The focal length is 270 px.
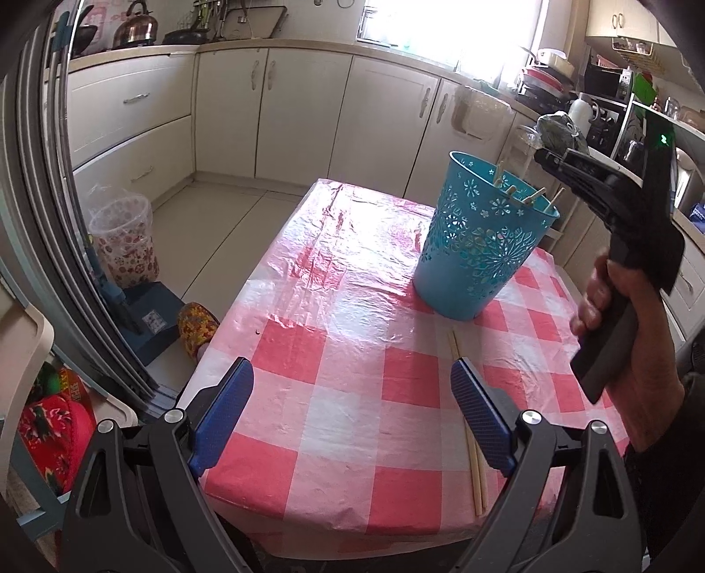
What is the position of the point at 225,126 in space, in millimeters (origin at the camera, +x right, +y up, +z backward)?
(-608, 778, -1053)

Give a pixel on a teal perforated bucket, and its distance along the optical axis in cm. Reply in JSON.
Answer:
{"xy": [480, 247], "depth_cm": 22.5}

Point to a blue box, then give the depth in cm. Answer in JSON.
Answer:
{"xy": [146, 318], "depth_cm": 63.7}

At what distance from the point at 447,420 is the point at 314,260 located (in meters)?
0.221

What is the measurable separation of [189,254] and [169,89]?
2.545 ft

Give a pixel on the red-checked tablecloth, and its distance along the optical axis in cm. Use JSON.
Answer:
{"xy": [353, 388], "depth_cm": 21.0}

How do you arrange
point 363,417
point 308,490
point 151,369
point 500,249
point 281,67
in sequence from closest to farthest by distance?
1. point 308,490
2. point 363,417
3. point 500,249
4. point 151,369
5. point 281,67

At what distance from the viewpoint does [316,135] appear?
1079 mm

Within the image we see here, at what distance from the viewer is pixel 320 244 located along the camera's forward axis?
13.23 inches

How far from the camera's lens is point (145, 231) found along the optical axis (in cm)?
62.9

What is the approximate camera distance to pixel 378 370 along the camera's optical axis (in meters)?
0.228

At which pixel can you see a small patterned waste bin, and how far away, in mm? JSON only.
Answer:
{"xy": [124, 237], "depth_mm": 556}

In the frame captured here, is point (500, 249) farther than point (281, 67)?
No

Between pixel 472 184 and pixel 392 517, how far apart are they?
0.265m

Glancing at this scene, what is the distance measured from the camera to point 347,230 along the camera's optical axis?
375 millimetres

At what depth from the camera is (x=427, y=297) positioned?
0.301 m

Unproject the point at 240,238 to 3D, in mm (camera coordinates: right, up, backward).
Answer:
(-437, 192, -1007)

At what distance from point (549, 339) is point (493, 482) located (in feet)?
0.771

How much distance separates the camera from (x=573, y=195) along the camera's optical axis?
87.3cm

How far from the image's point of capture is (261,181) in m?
1.264

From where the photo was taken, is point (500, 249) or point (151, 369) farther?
point (151, 369)
